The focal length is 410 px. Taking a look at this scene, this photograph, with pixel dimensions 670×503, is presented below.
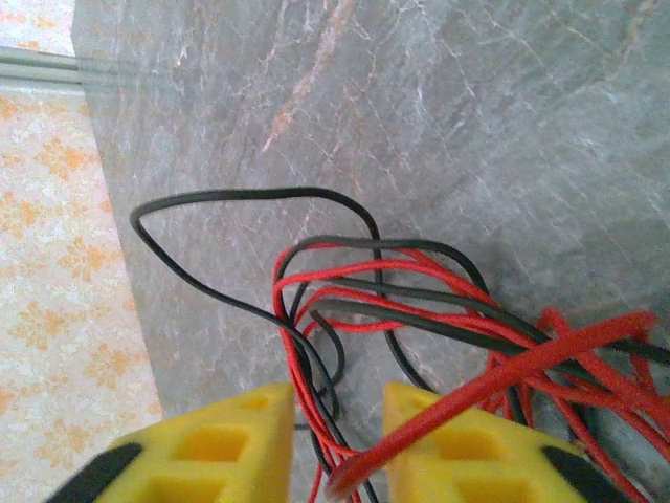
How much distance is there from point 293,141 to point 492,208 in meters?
0.108

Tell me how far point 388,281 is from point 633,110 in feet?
0.320

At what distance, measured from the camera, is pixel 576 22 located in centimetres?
10.3

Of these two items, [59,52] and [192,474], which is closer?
[192,474]

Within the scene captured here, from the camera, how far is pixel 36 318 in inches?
19.38

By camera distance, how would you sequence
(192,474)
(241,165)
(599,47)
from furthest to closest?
(241,165) → (599,47) → (192,474)

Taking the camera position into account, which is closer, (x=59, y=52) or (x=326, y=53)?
(x=326, y=53)

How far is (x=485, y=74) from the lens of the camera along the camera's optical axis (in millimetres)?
122

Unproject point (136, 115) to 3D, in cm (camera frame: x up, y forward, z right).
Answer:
(12.1, 37.3, -18.6)

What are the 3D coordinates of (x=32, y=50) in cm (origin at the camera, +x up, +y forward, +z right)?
(25.6, 52.7, -39.8)

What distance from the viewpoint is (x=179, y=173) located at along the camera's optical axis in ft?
1.038

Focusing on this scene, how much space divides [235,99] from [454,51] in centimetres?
14.5

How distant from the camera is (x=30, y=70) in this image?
0.531 m

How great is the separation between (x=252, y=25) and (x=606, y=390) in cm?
21.6

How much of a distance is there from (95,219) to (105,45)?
9.52 inches

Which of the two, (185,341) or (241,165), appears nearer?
(241,165)

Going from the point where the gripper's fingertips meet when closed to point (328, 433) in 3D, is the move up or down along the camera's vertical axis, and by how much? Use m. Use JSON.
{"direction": "down", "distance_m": 0.052}

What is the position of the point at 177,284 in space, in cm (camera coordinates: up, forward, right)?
(-3.2, 36.1, -14.3)

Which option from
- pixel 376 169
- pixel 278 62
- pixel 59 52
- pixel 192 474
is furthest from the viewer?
pixel 59 52

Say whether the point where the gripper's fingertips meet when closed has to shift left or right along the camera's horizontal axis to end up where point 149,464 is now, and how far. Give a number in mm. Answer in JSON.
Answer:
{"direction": "left", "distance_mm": 28}

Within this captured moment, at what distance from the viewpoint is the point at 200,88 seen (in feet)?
0.872

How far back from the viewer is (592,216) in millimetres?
107

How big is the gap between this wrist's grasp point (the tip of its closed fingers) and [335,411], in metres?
0.120

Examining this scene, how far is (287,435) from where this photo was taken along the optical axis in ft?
0.272

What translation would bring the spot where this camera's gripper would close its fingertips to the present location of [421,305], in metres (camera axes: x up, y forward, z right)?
(0.014, 0.061, 0.031)

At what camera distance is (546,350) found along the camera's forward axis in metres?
0.066

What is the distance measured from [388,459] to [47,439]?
1.860ft
